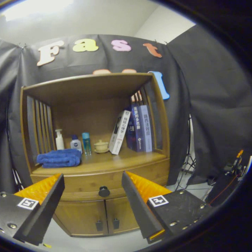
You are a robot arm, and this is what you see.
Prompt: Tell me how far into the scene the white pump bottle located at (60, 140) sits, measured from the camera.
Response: 569 mm or so.

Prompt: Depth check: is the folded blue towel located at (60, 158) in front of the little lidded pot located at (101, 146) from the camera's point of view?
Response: Yes

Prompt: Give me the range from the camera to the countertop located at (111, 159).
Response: 487 mm from the camera.

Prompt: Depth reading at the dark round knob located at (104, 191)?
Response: About 314 mm from the camera.

